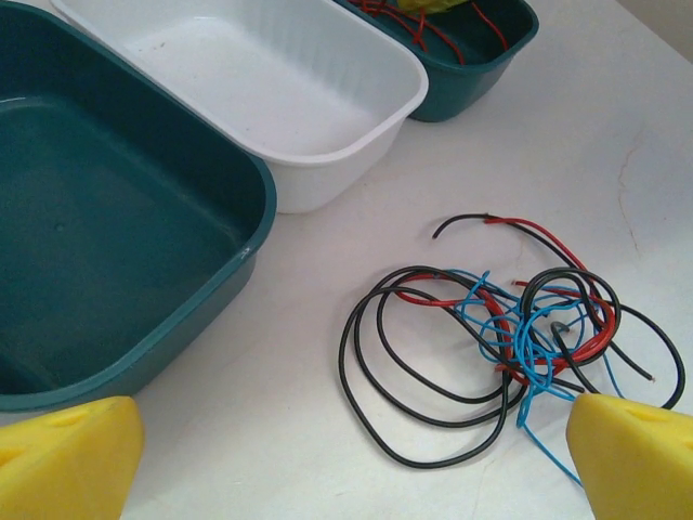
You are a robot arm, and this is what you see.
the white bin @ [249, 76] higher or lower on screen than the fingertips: Higher.
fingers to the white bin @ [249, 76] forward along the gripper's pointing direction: 12.4 in.
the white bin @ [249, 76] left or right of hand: Left.
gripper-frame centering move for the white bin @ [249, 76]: Left by 3.4 in, up by 2.2 in.
